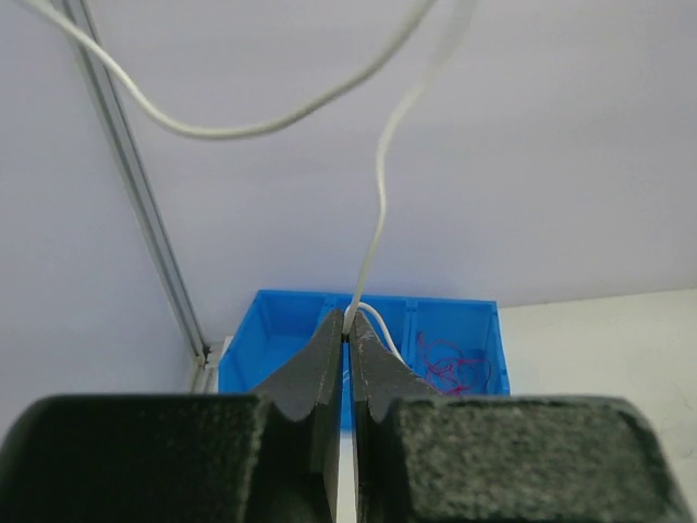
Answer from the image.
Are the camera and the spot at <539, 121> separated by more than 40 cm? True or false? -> True
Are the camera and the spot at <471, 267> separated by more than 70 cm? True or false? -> True
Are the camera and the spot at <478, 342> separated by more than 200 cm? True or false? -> False
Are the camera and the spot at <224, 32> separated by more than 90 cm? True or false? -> False
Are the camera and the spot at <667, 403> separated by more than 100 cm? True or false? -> False
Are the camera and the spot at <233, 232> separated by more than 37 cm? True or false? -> True
